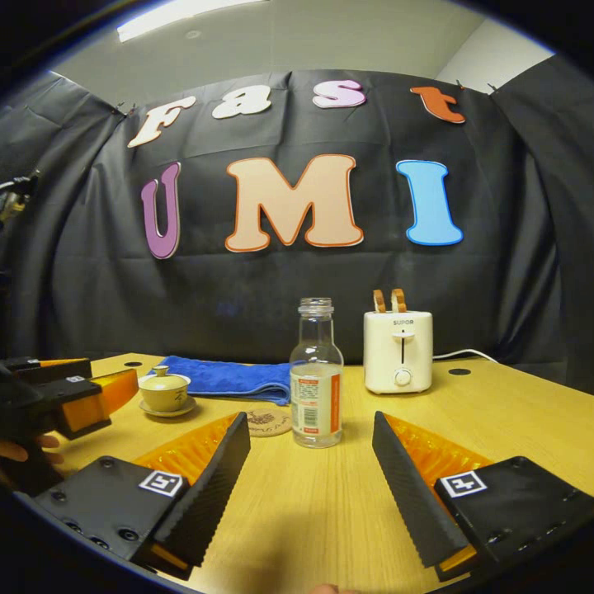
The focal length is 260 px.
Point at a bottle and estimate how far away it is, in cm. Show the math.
Location: (317, 361)
Edge pixels: (290, 372), (341, 372)
Span in the image = 341 - 290 = 51 px
True span ≈ 5.6 cm
Distance from the camera = focal length * true span / span in the image = 260 * 5.6 / 51 = 28.5 cm
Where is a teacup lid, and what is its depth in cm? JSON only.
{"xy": [159, 382], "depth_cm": 33.2}
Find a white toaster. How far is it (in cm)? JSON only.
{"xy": [398, 332], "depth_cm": 44.7}
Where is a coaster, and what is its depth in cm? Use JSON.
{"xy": [269, 421], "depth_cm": 35.6}
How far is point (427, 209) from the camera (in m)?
0.65
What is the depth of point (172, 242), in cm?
66.7
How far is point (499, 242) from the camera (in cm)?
62.3
